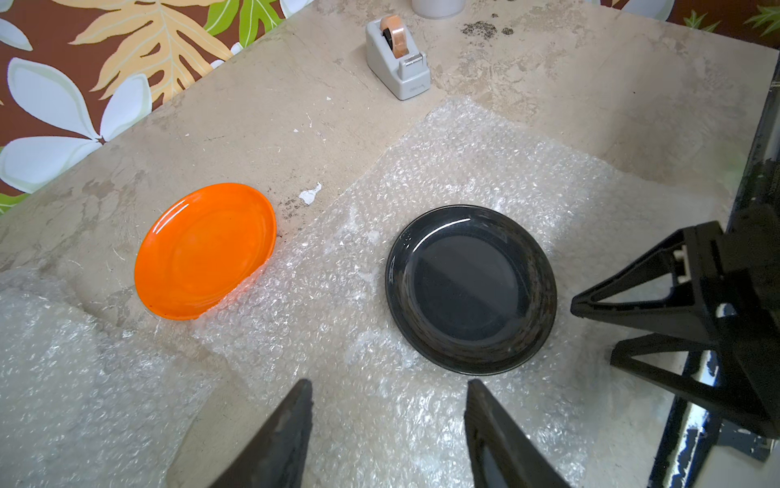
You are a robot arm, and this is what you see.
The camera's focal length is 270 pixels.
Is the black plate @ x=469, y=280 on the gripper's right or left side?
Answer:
right
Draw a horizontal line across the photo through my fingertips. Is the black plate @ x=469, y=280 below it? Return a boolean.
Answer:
false
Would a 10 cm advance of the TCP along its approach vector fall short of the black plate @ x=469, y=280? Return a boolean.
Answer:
true
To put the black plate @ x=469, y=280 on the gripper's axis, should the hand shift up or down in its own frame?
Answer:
down
